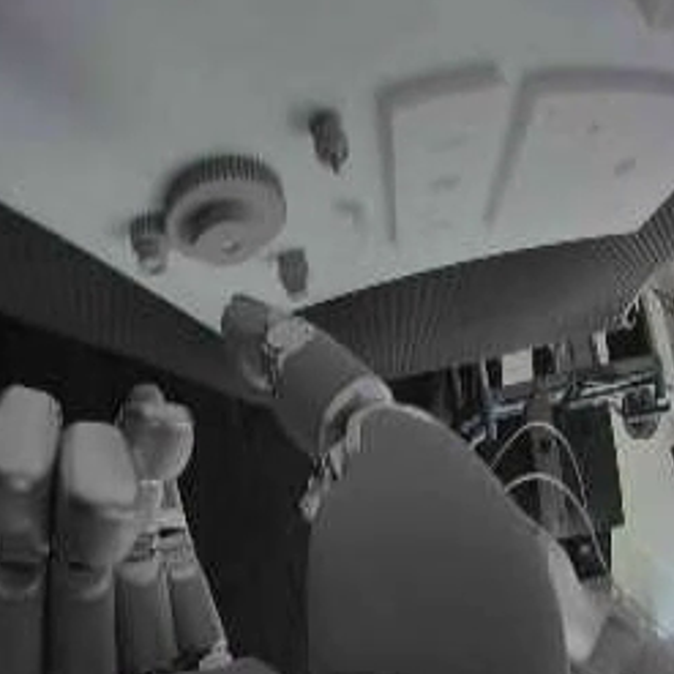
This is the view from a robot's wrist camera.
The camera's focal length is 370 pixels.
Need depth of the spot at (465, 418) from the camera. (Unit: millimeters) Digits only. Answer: 1250
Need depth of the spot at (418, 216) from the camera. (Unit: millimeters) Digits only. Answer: 230
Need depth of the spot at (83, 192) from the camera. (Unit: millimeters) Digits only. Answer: 139
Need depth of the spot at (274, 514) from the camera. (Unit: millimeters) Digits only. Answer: 1585
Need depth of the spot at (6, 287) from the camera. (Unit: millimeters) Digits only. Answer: 169
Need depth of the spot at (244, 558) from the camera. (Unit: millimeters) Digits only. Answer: 1226
